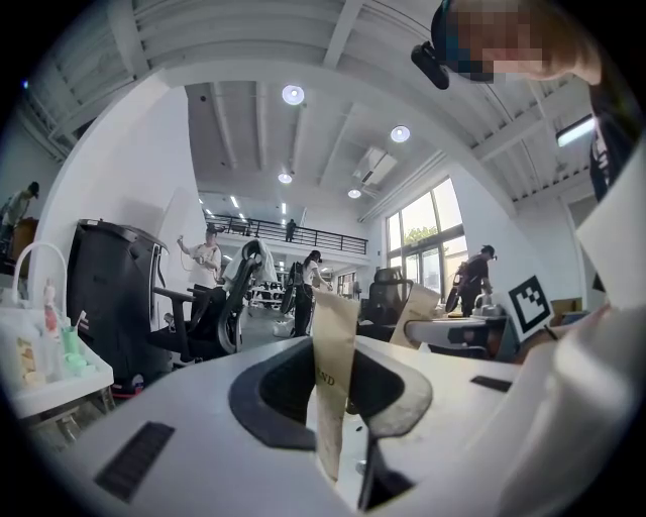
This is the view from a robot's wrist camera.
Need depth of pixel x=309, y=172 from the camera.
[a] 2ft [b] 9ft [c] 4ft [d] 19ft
[d]
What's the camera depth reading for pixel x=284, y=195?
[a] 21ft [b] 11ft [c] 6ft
[a]
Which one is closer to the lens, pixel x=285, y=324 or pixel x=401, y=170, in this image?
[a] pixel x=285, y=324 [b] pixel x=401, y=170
[a]
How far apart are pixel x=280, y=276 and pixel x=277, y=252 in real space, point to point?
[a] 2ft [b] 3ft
[b]
